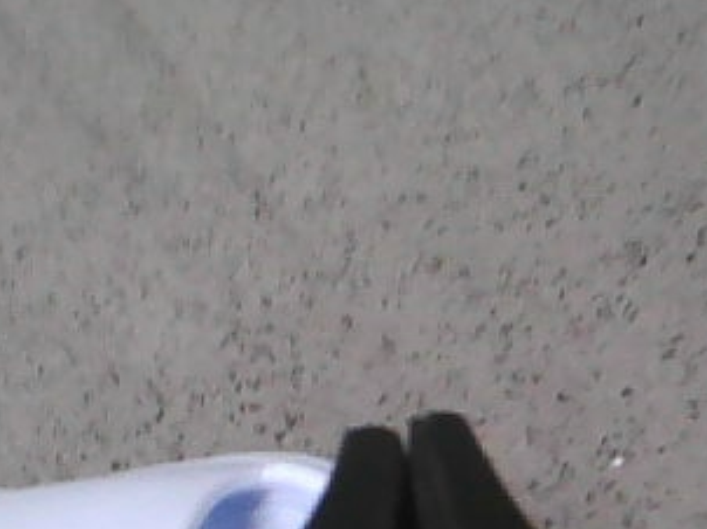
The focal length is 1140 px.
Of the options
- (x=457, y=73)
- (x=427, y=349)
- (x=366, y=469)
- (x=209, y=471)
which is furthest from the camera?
(x=457, y=73)

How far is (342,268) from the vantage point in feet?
0.98

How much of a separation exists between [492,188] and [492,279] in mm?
30

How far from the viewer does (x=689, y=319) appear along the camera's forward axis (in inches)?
9.57

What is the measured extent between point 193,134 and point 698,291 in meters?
0.18

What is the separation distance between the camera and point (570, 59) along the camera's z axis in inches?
12.20

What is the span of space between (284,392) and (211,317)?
39 millimetres

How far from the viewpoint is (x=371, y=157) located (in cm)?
32.1

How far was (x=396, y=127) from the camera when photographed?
324 mm

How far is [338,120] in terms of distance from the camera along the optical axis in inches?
13.30

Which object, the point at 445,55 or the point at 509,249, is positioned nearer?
the point at 509,249

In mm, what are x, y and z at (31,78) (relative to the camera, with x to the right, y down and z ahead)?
(-120, -70, 433)

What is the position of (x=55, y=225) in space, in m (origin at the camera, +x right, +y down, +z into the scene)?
(-0.094, -0.012, 0.366)

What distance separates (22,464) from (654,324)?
0.17m

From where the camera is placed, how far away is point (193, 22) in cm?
40.9

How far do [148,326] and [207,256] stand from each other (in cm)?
2.5

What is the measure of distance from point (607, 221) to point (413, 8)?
12.0 centimetres

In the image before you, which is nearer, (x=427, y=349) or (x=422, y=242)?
(x=427, y=349)

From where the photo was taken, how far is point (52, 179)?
38.4 centimetres

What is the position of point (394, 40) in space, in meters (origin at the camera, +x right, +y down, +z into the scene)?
(0.013, -0.069, 0.350)

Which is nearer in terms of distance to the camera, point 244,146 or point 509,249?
point 509,249

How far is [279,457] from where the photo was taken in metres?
0.24

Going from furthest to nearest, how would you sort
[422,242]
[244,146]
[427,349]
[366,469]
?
[244,146]
[422,242]
[427,349]
[366,469]
